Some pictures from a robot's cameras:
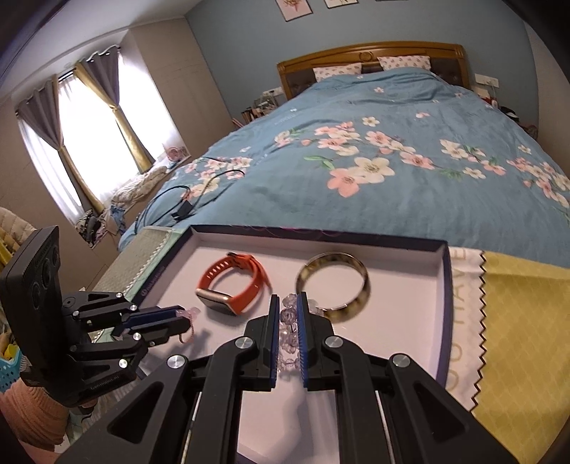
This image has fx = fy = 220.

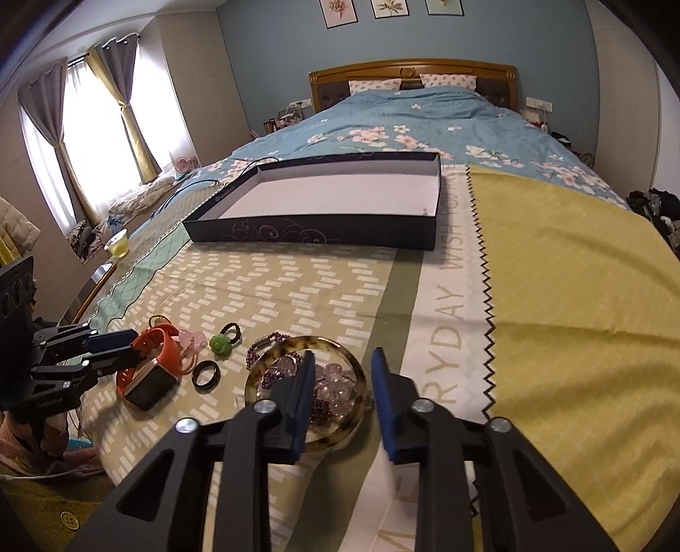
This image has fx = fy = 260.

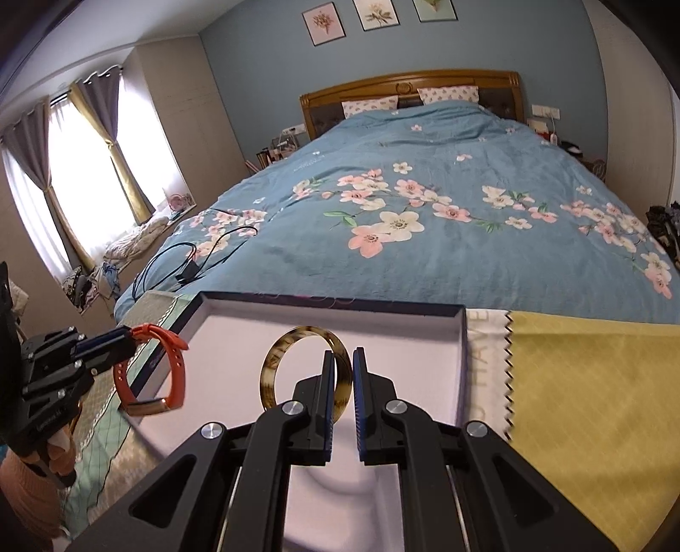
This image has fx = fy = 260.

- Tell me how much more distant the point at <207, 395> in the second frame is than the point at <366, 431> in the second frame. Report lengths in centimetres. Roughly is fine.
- 3 cm
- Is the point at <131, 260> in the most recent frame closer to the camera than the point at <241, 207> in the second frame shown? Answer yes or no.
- no
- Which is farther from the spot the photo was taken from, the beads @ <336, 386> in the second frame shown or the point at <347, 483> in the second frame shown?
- the beads @ <336, 386> in the second frame shown
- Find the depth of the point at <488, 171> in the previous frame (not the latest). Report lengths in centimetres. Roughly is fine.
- 29 cm
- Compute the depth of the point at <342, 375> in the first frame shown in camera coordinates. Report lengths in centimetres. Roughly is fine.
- 6 cm
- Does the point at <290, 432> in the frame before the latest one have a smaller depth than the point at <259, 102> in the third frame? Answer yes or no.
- yes
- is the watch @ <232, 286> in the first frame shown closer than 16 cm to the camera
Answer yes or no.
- no
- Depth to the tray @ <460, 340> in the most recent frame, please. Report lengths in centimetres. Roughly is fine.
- 18 cm
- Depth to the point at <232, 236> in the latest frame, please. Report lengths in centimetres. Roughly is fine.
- 78 cm
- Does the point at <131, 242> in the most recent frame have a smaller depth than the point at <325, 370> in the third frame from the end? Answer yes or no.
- no
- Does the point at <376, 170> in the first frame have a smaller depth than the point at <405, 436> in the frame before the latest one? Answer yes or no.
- no
